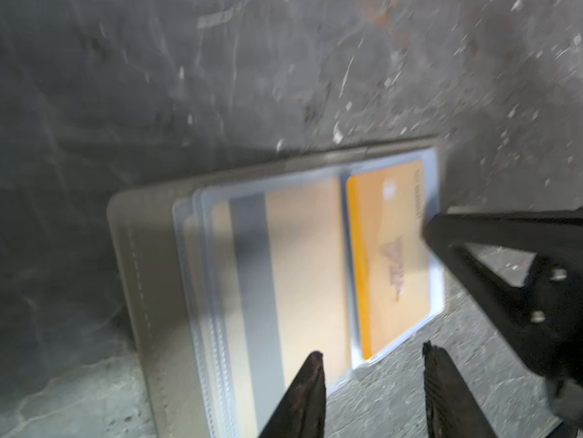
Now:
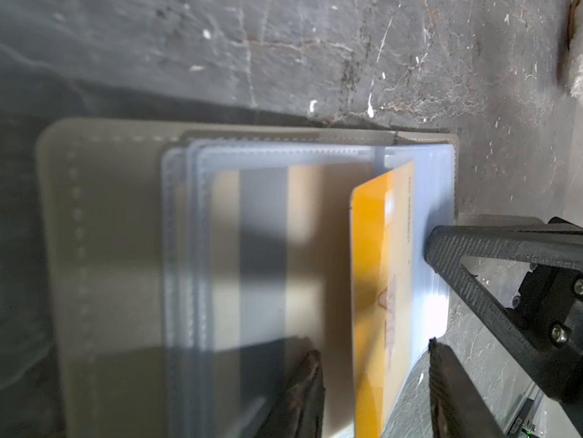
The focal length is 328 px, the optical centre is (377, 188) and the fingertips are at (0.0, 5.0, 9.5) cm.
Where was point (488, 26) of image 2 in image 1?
[487, 22]
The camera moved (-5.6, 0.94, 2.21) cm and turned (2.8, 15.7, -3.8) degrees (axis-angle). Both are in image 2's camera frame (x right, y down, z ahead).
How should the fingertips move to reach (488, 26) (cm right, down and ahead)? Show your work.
In image 1: (487, 22)
Lens distortion: small
Without the rotation = (487, 22) rotated by (-2.8, -15.7, 3.8) degrees = (401, 54)
Shift in x = 401 − 488 = -87 px
Pixels from centre = 401 − 377 = 24 px
Depth = (focal length × move right − pixels from centre × move ahead) / shift = (328 × (-5.6) − 24 × 2.21) / (-87) = (-1836.8 − 53.04) / (-87) = -1889.84 / (-87) = 21.7 cm
Right of the camera ≈ 7.4 cm
Down from the camera ≈ -10.0 cm
From the fingertips = (right, down, depth) − fingertips = (7.4, -10.0, 21.7) − (0.0, 5.0, 9.5) = (7.4, -15.0, 12.2) cm
Between the fingers? no
